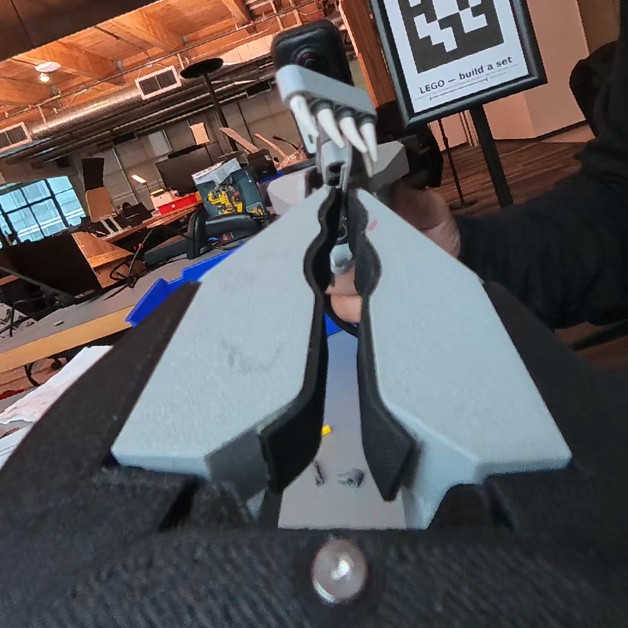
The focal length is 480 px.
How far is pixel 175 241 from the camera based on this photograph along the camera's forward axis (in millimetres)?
1159

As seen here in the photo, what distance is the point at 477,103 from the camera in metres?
0.757

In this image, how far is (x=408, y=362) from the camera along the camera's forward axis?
80 mm

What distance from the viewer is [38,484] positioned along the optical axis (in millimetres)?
68

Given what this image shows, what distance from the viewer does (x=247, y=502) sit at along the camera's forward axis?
0.078 metres

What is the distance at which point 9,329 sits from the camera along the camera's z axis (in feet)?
10.483

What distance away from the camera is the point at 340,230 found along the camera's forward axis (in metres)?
0.132

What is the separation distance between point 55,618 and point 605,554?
5.8cm

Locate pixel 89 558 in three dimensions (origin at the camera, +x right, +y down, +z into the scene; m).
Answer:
(-0.025, 0.026, 0.061)

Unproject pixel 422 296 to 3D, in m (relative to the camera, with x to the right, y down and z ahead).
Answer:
(0.021, -0.004, 0.091)

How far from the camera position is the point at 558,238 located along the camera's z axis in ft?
1.164

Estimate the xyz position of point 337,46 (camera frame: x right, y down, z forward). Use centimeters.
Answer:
(1.5, -16.8, 27.2)

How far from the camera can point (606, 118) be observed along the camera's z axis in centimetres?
34.4
